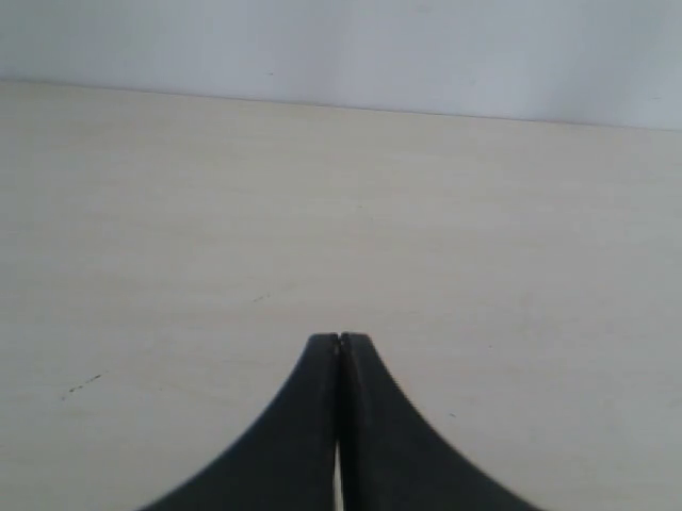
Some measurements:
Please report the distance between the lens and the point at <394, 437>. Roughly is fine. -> 8 cm.
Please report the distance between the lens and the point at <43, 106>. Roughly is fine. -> 59 cm.
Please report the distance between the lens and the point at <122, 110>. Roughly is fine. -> 60 cm.
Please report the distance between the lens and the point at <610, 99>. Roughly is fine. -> 68 cm.
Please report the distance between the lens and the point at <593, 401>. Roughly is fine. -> 33 cm.
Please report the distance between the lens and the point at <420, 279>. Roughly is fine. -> 41 cm.
